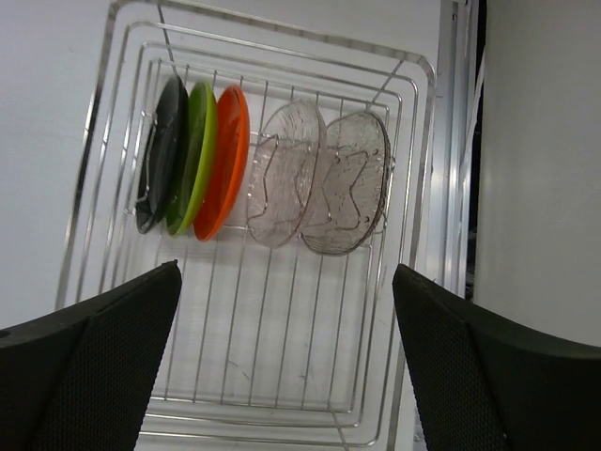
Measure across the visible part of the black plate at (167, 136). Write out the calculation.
Physical span ≈ 13.1 cm
Edges: (152, 227), (178, 77)
Apparent span = √((178 − 152)² + (227 − 77)²) = 152 px
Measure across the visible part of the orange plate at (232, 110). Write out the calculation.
Physical span ≈ 13.3 cm
Edges: (211, 238), (240, 90)
Apparent span = √((240 − 211)² + (238 − 90)²) = 151 px
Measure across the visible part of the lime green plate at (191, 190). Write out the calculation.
Physical span ≈ 12.8 cm
Edges: (181, 233), (210, 85)
Apparent span = √((210 − 181)² + (233 − 85)²) = 151 px
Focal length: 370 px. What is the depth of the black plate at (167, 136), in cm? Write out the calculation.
Distance = focal length × physical span ÷ apparent span = 370 × 13.1 ÷ 152 = 31.9 cm
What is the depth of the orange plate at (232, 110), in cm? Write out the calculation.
Distance = focal length × physical span ÷ apparent span = 370 × 13.3 ÷ 151 = 32.6 cm
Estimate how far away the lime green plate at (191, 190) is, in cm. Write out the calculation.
Distance = focal length × physical span ÷ apparent span = 370 × 12.8 ÷ 151 = 31.4 cm
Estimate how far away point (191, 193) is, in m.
0.306
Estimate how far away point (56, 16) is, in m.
0.406
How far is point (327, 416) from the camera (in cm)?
43.9
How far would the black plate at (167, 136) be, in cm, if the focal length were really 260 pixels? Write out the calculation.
Distance = focal length × physical span ÷ apparent span = 260 × 13.1 ÷ 152 = 22.4 cm
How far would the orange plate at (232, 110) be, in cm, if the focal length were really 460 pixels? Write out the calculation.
Distance = focal length × physical span ÷ apparent span = 460 × 13.3 ÷ 151 = 40.5 cm
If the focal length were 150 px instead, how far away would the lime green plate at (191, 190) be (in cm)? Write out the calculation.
Distance = focal length × physical span ÷ apparent span = 150 × 12.8 ÷ 151 = 12.7 cm
